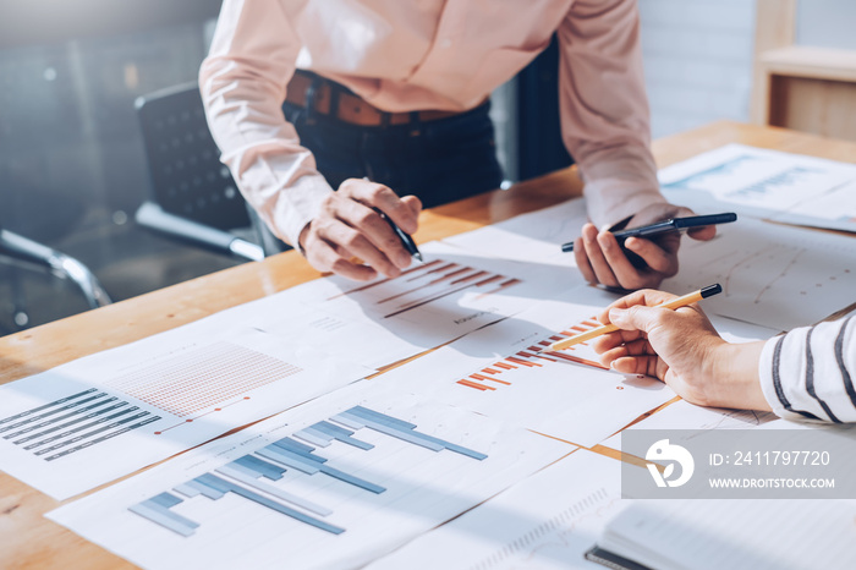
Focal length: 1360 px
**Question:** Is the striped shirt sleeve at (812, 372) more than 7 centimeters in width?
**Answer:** yes

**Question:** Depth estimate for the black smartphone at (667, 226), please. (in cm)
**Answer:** 136 centimeters

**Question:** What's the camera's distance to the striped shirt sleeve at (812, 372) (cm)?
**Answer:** 110 centimeters

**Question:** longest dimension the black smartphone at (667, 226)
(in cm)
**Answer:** 18 centimeters

